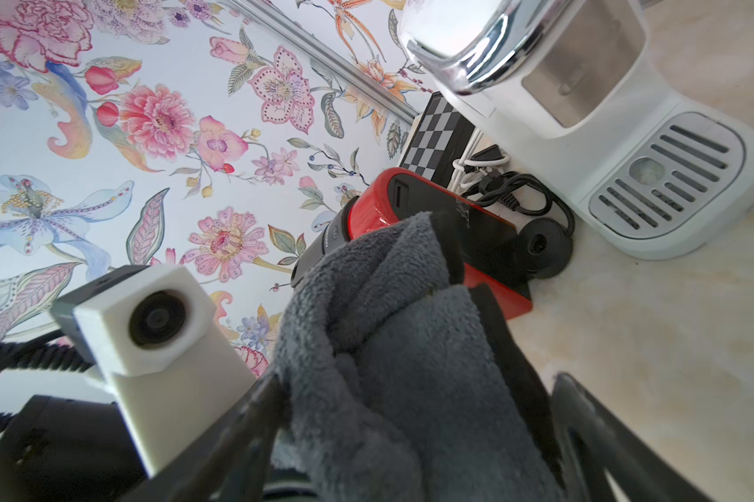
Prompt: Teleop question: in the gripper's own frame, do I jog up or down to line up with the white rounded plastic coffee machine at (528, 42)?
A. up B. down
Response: A

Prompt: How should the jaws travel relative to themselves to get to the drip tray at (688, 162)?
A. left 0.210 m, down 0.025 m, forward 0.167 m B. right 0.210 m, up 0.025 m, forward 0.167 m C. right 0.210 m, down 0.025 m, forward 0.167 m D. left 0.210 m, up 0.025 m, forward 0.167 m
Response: B

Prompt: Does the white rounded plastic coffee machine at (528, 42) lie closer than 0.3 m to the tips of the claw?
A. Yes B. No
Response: A

